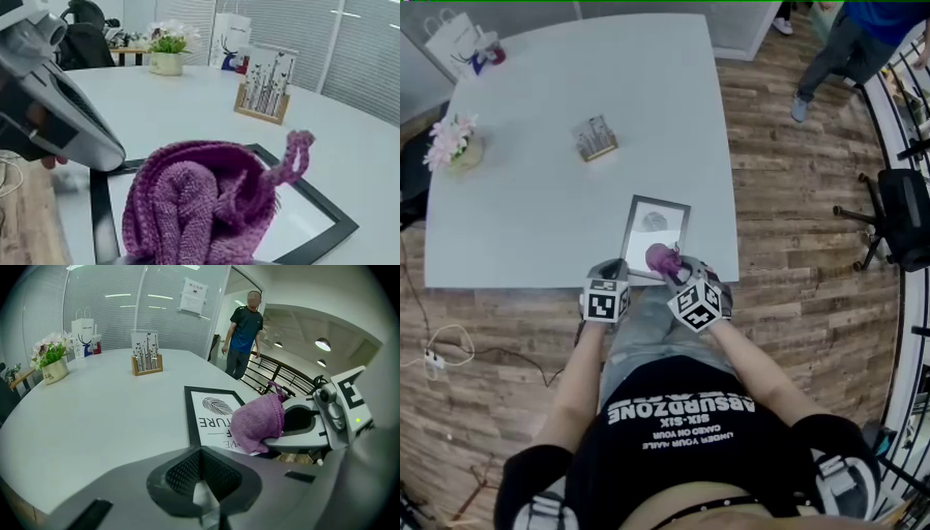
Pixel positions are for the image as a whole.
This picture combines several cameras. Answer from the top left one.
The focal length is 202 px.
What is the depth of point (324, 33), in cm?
99.3
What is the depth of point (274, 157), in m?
0.239
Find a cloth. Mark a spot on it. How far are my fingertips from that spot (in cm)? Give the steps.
Where the fingertips would meet: at (169, 253), depth ≈ 10.7 cm
Cloth: at (192, 206), depth ≈ 8.9 cm
Forward = object depth - fingertip depth = 8.9 - 10.7 = -1.8 cm
Right of the fingertips ≈ 1.2 cm
Down from the fingertips ≈ -3.1 cm
Distance = √(forward² + right² + down²) = √((-1.8)² + 1.2² + (-3.1)²) = 3.8 cm
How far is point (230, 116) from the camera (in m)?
0.371
